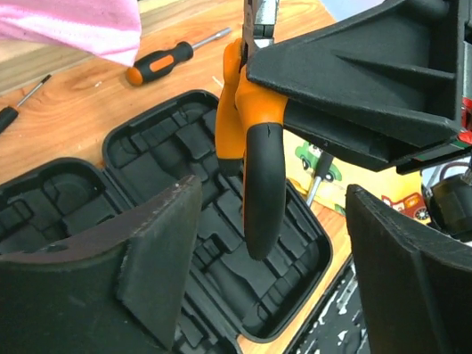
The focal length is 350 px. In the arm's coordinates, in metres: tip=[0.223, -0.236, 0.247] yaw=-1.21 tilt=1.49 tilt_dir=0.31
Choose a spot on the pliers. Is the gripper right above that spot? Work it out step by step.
Pliers: pixel (251, 109)
Going straight down, the gripper lands at: (271, 186)
Offset right in the picture ≈ -0.022 m
Offset up in the picture ≈ 0.018 m
Picture right, in the arm's axes = (cos(yaw), sin(yaw)) = (cos(-1.21), sin(-1.21)) = (0.353, -0.936)
Picture up, in the arm's axes = (-sin(yaw), cos(yaw)) = (0.936, 0.353)
Move = offset right · picture right + offset up · picture up = -0.022 · (0.353, -0.936) + 0.018 · (0.936, 0.353) = (0.009, 0.027) m
Target = tip + move = (0.223, -0.236) + (0.009, 0.027) = (0.232, -0.209) m
Length of the move = √(0.009² + 0.027²) = 0.028 m
Lined up (within 0.02 m)? 0.028 ≥ 0.02, so no
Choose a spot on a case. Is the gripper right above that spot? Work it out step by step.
Case: pixel (237, 295)
Going straight down, the gripper lands at: (271, 186)
Offset right in the picture ≈ 0.090 m, ignoring height (the point only appears left of the landing spot because of the viewpoint)
Offset up in the picture ≈ -0.001 m
Picture right, in the arm's axes = (cos(yaw), sin(yaw)) = (cos(-1.21), sin(-1.21)) = (0.353, -0.936)
Picture up, in the arm's axes = (-sin(yaw), cos(yaw)) = (0.936, 0.353)
Move = offset right · picture right + offset up · picture up = 0.090 · (0.353, -0.936) + (-0.001) · (0.936, 0.353) = (0.031, -0.085) m
Target = tip + move = (0.223, -0.236) + (0.031, -0.085) = (0.254, -0.321) m
Length of the move = √(0.031² + (-0.085)²) = 0.090 m
Lined up (within 0.02 m)? 0.090 ≥ 0.02, so no
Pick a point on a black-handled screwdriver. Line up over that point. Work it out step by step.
Black-handled screwdriver: pixel (324, 162)
Going straight down, the gripper lands at: (271, 186)
Offset right in the picture ≈ 0.212 m
Offset up in the picture ≈ 0.191 m
Picture right, in the arm's axes = (cos(yaw), sin(yaw)) = (cos(-1.21), sin(-1.21)) = (0.353, -0.936)
Picture up, in the arm's axes = (-sin(yaw), cos(yaw)) = (0.936, 0.353)
Move = offset right · picture right + offset up · picture up = 0.212 · (0.353, -0.936) + 0.191 · (0.936, 0.353) = (0.254, -0.131) m
Target = tip + move = (0.223, -0.236) + (0.254, -0.131) = (0.477, -0.367) m
Length of the move = √(0.254² + (-0.131)²) = 0.286 m
Lined up before the move (within 0.02 m)? 0.286 ≥ 0.02, so no
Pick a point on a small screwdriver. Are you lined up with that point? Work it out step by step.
Small screwdriver: pixel (158, 63)
Going straight down, the gripper lands at: (271, 186)
Offset right in the picture ≈ -0.043 m
Offset up in the picture ≈ 0.232 m
Picture right, in the arm's axes = (cos(yaw), sin(yaw)) = (cos(-1.21), sin(-1.21)) = (0.353, -0.936)
Picture up, in the arm's axes = (-sin(yaw), cos(yaw)) = (0.936, 0.353)
Move = offset right · picture right + offset up · picture up = -0.043 · (0.353, -0.936) + 0.232 · (0.936, 0.353) = (0.202, 0.122) m
Target = tip + move = (0.223, -0.236) + (0.202, 0.122) = (0.425, -0.114) m
Length of the move = √(0.202² + 0.122²) = 0.236 m
Lined up (within 0.02 m)? 0.236 ≥ 0.02, so no
